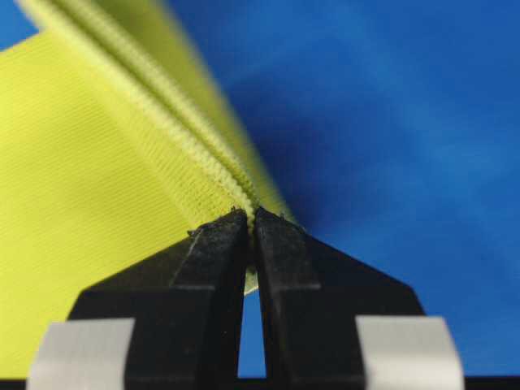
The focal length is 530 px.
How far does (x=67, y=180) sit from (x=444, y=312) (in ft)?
0.59

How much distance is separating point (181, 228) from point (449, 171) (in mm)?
127

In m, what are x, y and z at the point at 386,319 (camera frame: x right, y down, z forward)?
(0.019, 0.018, 0.079)

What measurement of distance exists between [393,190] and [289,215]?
50 millimetres

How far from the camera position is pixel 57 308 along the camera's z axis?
0.748 feet

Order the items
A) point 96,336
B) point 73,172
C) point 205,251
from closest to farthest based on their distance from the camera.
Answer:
1. point 96,336
2. point 205,251
3. point 73,172

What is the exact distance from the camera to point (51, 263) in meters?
0.23

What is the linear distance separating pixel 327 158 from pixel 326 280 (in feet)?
0.53

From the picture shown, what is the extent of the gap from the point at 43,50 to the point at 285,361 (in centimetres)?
20.8

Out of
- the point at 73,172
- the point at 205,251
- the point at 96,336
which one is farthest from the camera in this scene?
the point at 73,172

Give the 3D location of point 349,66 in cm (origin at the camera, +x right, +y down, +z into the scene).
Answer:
(4.4, -6.5, 25.2)

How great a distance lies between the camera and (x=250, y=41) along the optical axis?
254 mm

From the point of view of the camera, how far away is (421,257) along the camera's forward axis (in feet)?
0.80

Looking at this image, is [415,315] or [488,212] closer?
[415,315]

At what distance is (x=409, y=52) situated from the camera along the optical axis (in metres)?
0.25

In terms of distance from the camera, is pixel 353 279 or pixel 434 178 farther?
pixel 434 178

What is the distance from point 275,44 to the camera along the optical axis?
0.832ft

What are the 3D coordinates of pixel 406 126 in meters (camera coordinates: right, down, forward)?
(0.070, -0.036, 0.248)

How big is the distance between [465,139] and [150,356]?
211 millimetres

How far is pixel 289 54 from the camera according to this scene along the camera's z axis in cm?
25.3

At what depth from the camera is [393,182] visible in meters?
0.25

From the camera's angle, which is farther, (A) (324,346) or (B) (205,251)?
(B) (205,251)

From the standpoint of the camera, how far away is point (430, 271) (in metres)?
0.24
